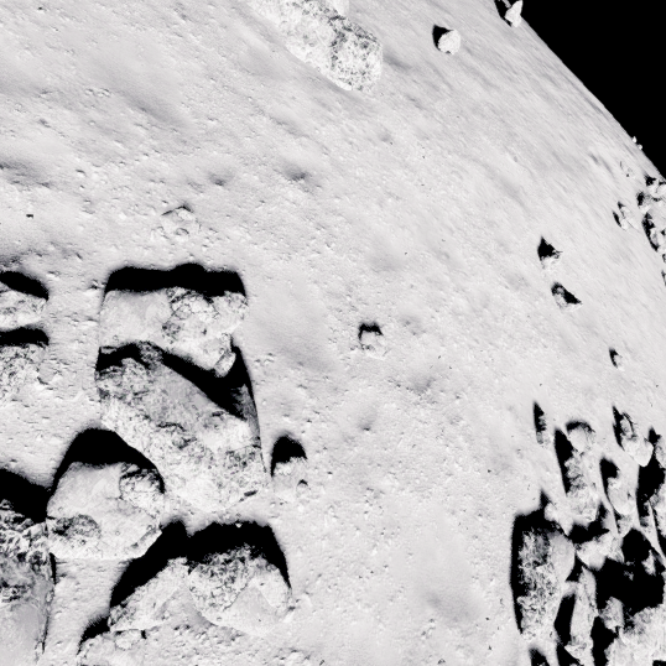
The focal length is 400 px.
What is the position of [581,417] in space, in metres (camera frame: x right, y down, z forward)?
(5.72, 1.96, 9.31)

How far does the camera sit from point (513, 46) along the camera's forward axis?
14530 millimetres

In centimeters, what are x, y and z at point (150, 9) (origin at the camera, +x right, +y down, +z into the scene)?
(-289, -511, 617)

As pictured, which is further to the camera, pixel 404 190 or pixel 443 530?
pixel 404 190

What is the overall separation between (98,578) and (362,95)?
9.35m

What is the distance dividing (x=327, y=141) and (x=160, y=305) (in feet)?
16.0

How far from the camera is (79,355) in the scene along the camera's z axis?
4.00 meters

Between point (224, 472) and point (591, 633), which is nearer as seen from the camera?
point (224, 472)

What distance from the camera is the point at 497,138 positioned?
11.4 m

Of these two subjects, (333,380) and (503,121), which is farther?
(503,121)

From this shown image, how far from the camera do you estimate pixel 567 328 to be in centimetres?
1027

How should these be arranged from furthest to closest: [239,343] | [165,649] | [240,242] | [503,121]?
[503,121] > [240,242] > [239,343] > [165,649]

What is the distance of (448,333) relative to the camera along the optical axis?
7.59 m

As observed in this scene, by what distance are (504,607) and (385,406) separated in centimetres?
357

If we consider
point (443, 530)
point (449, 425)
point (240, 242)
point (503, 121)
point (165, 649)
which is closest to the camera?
point (165, 649)

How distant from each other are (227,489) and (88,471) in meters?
1.28

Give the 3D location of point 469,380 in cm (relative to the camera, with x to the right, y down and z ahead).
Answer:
(256, 90, 750)

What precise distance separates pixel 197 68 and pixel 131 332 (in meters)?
4.76

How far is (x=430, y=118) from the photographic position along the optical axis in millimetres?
9833

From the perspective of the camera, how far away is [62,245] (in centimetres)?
425

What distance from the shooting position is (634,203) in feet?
54.8

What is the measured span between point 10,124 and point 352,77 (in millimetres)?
6266

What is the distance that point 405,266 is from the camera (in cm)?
749
